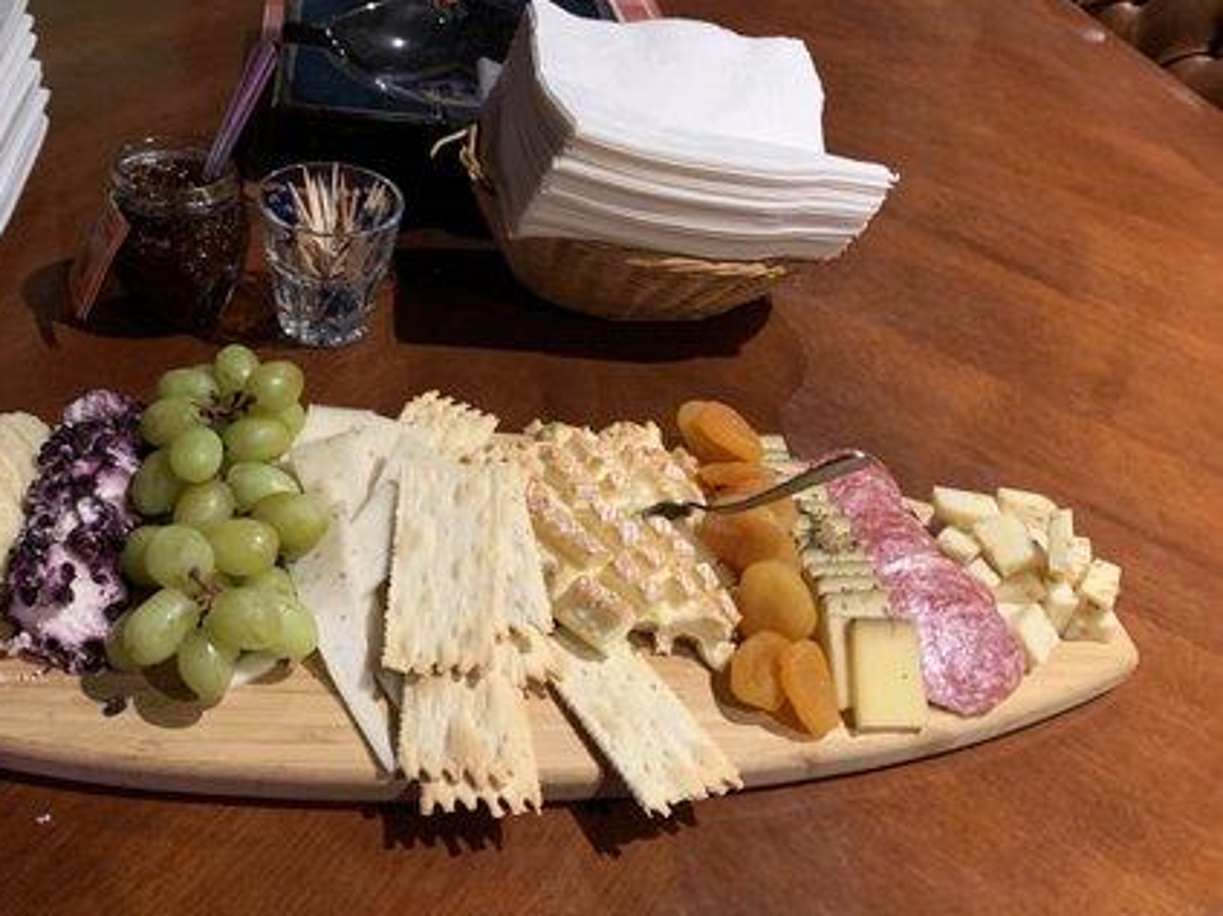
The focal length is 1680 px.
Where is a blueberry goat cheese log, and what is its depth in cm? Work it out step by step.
Position in the image: (76, 536)
Edge pixels: (50, 663), (102, 391)
Size in pixels = sqrt((102 - 50)^2 + (663 - 391)^2) = 277 px
Real size: about 11.2 cm
Depth = focal length * real size / size in pixels = 1680 * 11.2 / 277 = 67.9 cm
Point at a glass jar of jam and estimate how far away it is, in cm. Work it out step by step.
Position in the image: (177, 232)
Edge pixels: (157, 140), (200, 330)
Size in pixels = sqrt((200 - 157)^2 + (330 - 140)^2) = 195 px
Real size: about 9.7 cm
Depth = focal length * real size / size in pixels = 1680 * 9.7 / 195 = 83.6 cm
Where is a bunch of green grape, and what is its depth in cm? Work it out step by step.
Position in the image: (218, 524)
Edge pixels: (200, 700), (238, 348)
Size in pixels = sqrt((238 - 200)^2 + (700 - 348)^2) = 354 px
Real size: about 14.5 cm
Depth = focal length * real size / size in pixels = 1680 * 14.5 / 354 = 68.8 cm
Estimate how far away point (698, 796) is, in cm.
66.1
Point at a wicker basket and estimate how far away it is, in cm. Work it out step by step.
Position in the image: (620, 270)
Edge pixels: (481, 212), (761, 296)
Size in pixels = sqrt((761 - 481)^2 + (296 - 212)^2) = 292 px
Real size: about 14.9 cm
Depth = focal length * real size / size in pixels = 1680 * 14.9 / 292 = 85.7 cm
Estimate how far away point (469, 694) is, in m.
0.67
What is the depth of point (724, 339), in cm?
92.0
